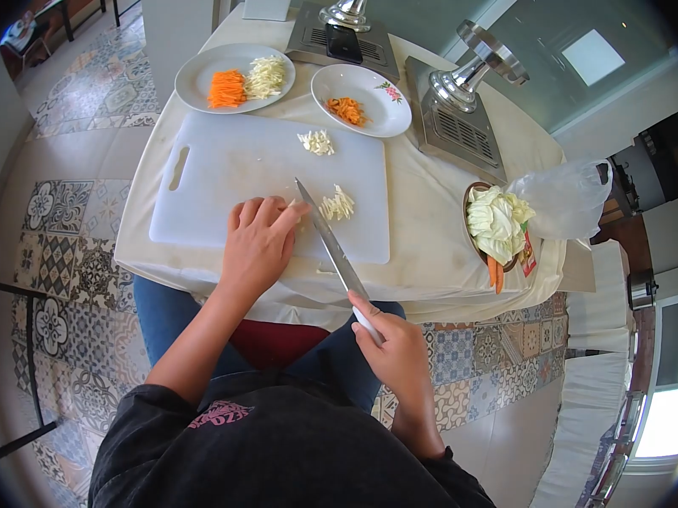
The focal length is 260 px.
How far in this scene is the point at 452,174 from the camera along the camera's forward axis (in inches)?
20.02

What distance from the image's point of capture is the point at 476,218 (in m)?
0.41

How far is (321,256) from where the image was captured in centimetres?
35.9

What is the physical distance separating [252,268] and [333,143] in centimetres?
24.9

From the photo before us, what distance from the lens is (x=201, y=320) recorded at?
11.04 inches

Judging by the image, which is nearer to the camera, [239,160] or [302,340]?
[239,160]

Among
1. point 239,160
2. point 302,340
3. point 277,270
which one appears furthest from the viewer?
point 302,340

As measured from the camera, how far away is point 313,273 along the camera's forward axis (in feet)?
1.18

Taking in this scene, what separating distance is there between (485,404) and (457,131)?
5.283 ft

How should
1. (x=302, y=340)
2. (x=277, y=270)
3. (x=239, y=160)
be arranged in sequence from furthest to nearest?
(x=302, y=340) > (x=239, y=160) > (x=277, y=270)

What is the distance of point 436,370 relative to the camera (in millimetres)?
1204

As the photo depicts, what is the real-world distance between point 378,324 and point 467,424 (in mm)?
1506

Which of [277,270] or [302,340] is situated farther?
[302,340]

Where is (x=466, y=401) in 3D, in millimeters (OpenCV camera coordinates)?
(758, 863, 1221)

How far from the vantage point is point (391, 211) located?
1.375 feet

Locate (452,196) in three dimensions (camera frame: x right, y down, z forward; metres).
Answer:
(0.228, -0.116, 0.479)

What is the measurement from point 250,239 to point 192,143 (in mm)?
195

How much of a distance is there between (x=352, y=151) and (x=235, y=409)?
40.3 centimetres

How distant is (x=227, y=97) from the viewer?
1.113 ft

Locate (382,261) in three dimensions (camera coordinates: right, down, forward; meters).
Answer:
(0.067, 0.012, 0.394)

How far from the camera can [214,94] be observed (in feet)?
1.10

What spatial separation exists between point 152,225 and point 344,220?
0.28 m
